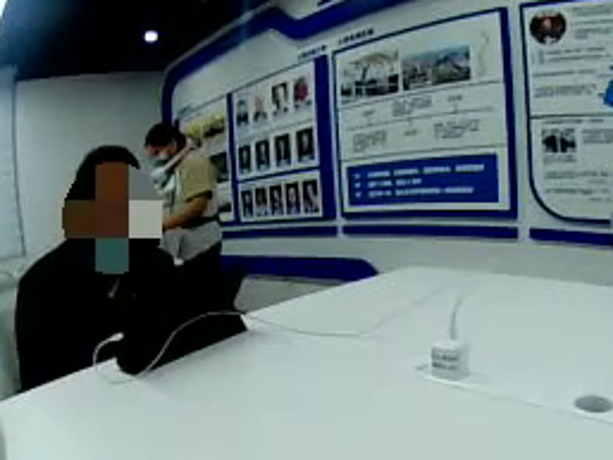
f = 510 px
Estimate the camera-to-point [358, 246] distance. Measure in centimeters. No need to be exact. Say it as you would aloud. three hundred eleven centimetres
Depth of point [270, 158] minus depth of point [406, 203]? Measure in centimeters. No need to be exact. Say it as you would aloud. eighty-seven centimetres
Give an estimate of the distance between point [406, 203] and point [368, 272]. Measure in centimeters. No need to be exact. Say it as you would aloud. fifty-four centimetres
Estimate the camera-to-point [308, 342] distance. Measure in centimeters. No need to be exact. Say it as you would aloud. seventy-four centimetres
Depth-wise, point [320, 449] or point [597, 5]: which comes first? point [320, 449]
